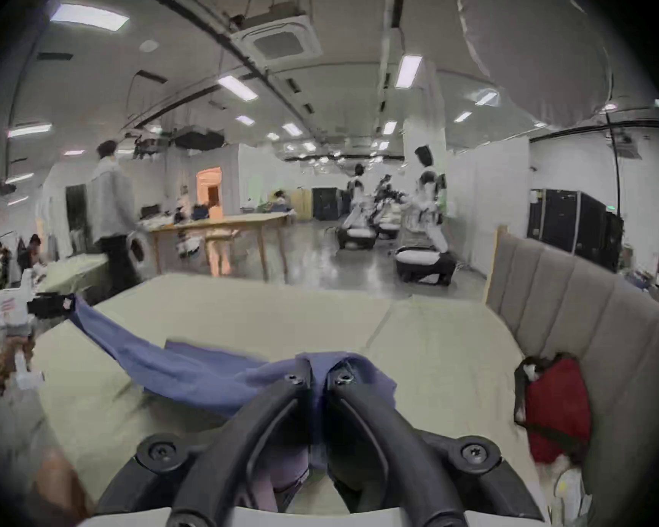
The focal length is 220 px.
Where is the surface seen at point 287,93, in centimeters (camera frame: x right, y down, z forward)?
(-141.6, -615.0, 615.9)

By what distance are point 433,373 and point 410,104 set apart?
641.3 centimetres

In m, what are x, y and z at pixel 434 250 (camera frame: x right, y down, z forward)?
(1.187, -0.152, 2.273)

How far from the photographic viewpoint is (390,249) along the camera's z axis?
3924mm

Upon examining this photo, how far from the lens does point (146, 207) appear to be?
17.412 feet

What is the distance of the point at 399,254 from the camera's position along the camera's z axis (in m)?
2.377

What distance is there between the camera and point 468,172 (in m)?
2.599

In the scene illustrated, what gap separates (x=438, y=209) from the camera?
2.192m

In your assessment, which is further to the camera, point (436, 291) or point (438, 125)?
point (438, 125)

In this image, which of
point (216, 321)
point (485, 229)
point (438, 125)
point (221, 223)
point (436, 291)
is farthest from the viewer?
point (438, 125)

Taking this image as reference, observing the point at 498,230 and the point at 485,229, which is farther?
the point at 485,229

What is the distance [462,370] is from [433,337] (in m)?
0.171

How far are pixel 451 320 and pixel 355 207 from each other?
3160mm

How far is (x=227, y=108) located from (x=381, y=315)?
9.689 m

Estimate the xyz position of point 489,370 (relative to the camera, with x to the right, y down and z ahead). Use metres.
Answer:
(0.453, 0.290, 0.445)

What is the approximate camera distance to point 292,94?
6.401 meters

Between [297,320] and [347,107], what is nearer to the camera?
[297,320]

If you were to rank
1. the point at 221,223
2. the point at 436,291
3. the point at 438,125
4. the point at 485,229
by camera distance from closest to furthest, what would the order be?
1. the point at 221,223
2. the point at 436,291
3. the point at 485,229
4. the point at 438,125

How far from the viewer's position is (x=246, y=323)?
73.3 cm

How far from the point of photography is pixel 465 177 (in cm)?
268.8

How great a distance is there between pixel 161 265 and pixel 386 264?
3121mm

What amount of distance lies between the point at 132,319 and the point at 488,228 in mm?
3400

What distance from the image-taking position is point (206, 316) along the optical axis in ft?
2.488
